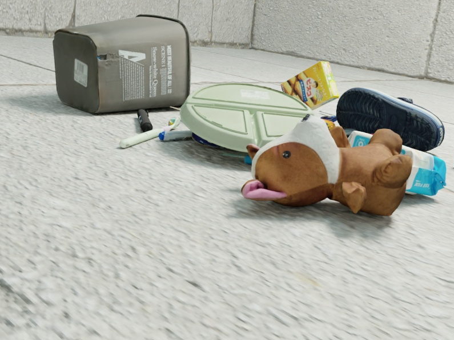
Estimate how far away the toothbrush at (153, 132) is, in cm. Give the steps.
Edge pixels: (119, 147), (180, 121)
Real size parallel to the image plane ≈ 11.1 cm
Size in the image = √((180 − 119)² + (147 − 121)²) = 66 px
Focal length ≈ 520 px
Depth = focal length × real size / size in the image = 520 × 11.1 / 66 = 87.5 cm
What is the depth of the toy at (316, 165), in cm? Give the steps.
Edge pixels: (247, 147), (412, 169)
Real size parallel to the image plane ≈ 20.1 cm
Size in the image = √((412 − 247)² + (169 − 147)²) = 166 px
Depth = focal length × real size / size in the image = 520 × 20.1 / 166 = 63.0 cm
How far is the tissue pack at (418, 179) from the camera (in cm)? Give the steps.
Edge pixels: (347, 138), (446, 170)
Real size parallel to the image plane ≈ 15.0 cm
Size in the image = √((446 − 347)² + (170 − 138)²) = 104 px
Depth = focal length × real size / size in the image = 520 × 15.0 / 104 = 75.0 cm
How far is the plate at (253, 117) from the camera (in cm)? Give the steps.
Edge pixels: (184, 102), (291, 129)
Real size parallel to the image plane ≈ 18.1 cm
Size in the image = √((291 − 184)² + (129 − 102)²) = 110 px
Depth = focal length × real size / size in the image = 520 × 18.1 / 110 = 85.6 cm
